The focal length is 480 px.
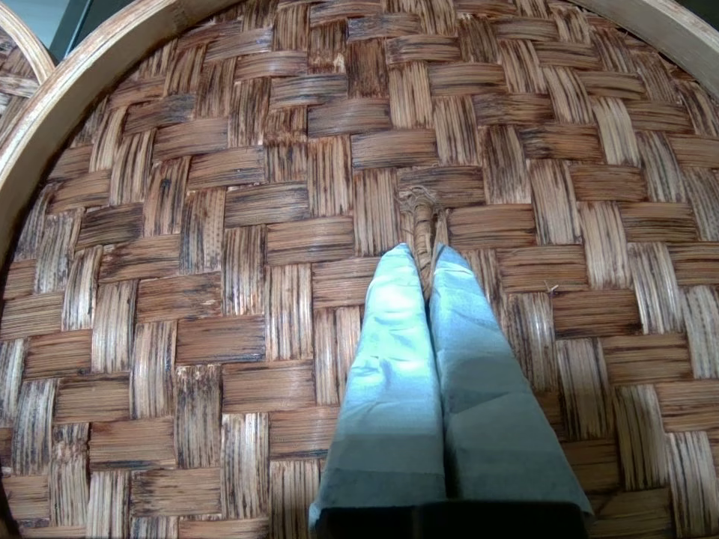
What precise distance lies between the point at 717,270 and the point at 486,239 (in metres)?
0.08

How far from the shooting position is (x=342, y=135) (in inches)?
7.00

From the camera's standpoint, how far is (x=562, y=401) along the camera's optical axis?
142 millimetres

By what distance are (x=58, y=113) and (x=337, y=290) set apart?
0.418 ft

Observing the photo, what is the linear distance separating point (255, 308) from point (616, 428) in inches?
4.62

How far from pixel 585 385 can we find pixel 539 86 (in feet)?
0.37

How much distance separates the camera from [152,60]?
0.20 metres

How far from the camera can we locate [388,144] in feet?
0.57

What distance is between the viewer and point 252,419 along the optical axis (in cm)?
15.0

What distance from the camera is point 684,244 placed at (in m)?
0.16

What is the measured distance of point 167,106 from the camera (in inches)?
7.43

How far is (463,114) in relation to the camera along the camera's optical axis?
17.9 cm

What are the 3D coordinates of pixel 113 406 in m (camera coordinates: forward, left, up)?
(0.157, 0.079, -0.044)

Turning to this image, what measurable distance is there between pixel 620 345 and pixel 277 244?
0.379 feet

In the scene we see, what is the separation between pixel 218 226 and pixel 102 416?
72 mm

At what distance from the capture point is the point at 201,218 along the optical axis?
0.17 meters

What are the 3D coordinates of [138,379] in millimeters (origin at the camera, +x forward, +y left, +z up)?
(158, 71, -36)

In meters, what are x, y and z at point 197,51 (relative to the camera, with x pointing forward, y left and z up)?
(0.196, 0.065, 0.088)
